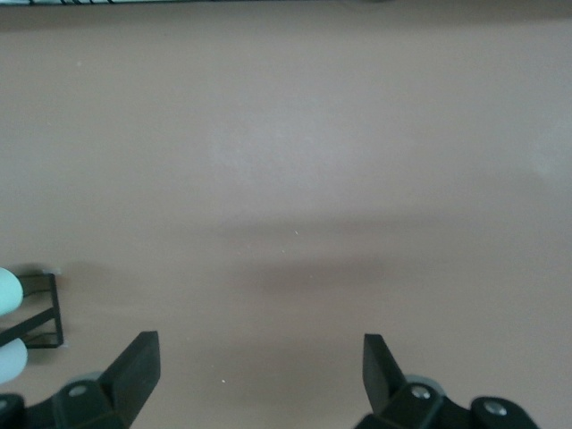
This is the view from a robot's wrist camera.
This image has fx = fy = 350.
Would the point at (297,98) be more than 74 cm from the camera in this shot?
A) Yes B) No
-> B
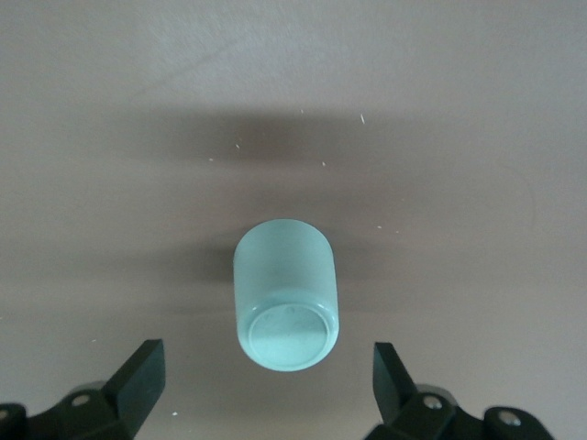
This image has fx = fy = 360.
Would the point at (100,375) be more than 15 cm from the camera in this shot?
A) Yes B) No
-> A
